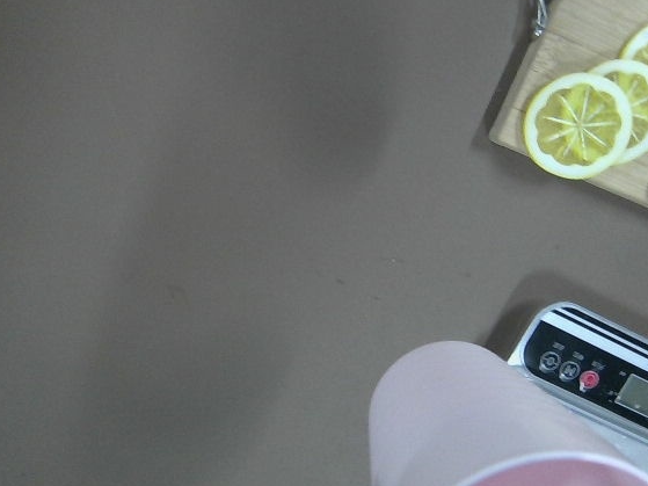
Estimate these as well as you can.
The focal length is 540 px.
the depth at the spot at (450, 104)? 30.2 centimeters.
Give me the direct distance from the spot at (306, 171) to the spot at (100, 214). 12.3 centimeters.
Find the real distance, not the image one, between the spot at (450, 104) and the spot at (486, 128). 2.5 centimeters.
the depth at the spot at (267, 338)? 34.0 centimeters.
What's the depth to the spot at (486, 128)? 30.6 centimeters.
What distance is the spot at (247, 240) from the camera at? 32.4 centimeters.
How far from the spot at (247, 240) is the spot at (267, 338)? 6.4 centimeters.
